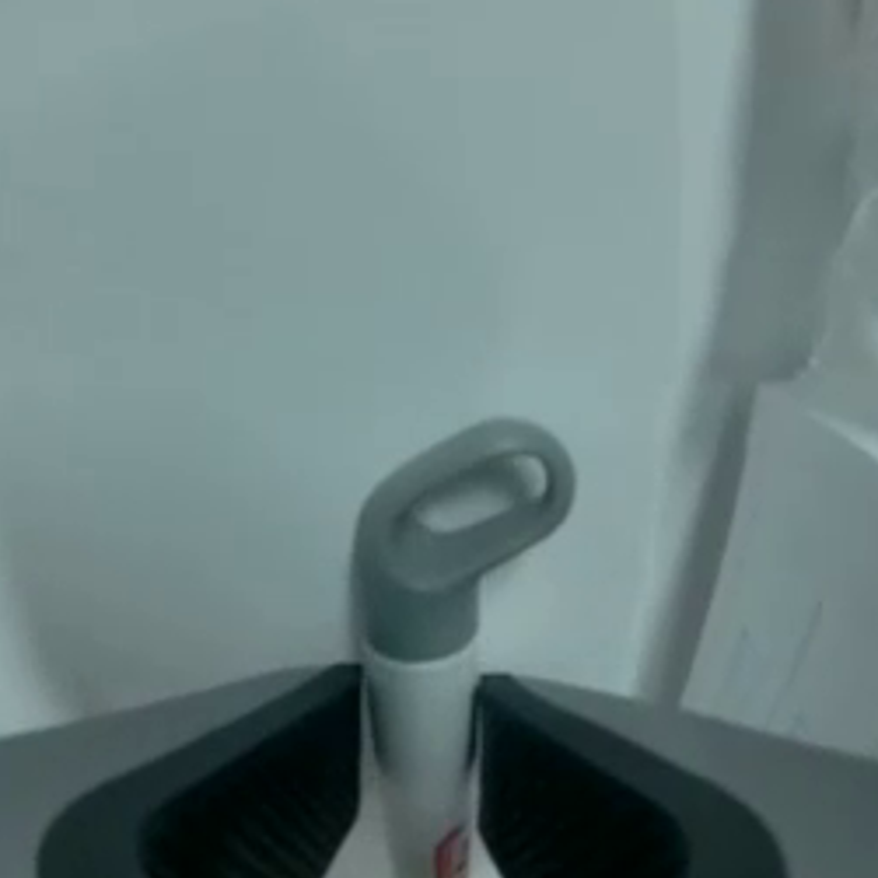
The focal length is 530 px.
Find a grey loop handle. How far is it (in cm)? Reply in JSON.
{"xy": [418, 578], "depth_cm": 8.3}
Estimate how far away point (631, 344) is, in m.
0.09
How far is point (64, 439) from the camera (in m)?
0.09
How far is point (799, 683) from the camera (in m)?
0.24
